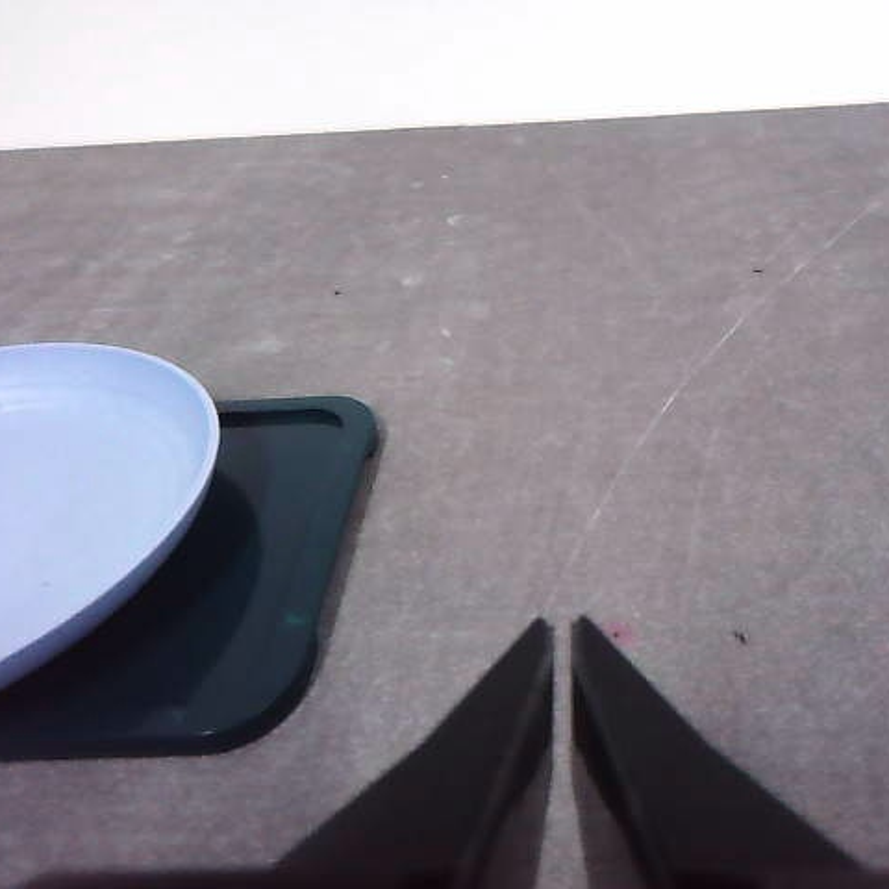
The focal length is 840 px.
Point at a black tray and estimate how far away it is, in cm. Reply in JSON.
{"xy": [202, 662], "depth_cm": 24.9}
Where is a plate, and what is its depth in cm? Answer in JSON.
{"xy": [84, 445], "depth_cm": 32.8}
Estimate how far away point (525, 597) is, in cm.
26.9
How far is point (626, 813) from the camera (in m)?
0.074
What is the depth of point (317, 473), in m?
0.318
